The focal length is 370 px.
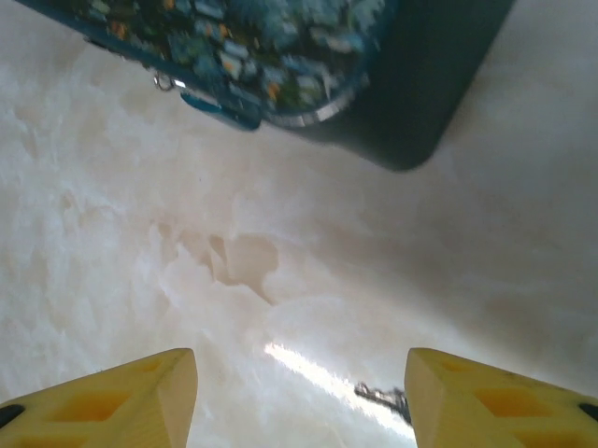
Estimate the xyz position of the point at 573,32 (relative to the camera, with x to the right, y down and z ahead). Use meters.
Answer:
(0.080, -0.057, 0.106)

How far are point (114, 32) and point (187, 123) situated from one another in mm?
91

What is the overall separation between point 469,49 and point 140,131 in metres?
0.17

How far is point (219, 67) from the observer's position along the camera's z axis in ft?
0.25

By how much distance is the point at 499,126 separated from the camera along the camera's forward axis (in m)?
0.12

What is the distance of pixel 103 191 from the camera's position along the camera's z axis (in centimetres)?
21.8

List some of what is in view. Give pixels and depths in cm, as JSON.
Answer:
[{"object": "key", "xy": [383, 397], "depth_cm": 13.3}]

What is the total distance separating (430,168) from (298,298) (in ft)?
0.23

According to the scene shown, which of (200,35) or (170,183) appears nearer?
(200,35)

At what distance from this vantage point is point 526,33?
11.2 centimetres

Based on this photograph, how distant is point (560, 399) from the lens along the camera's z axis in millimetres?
65

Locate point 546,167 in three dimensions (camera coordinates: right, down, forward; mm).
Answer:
(74, -18, 109)

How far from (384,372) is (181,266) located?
0.11 meters

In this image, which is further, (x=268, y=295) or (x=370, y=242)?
(x=268, y=295)

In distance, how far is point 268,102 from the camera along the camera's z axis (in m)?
0.07

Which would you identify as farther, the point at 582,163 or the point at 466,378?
the point at 582,163

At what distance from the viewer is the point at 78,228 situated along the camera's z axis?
0.756ft

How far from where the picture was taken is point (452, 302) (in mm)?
122
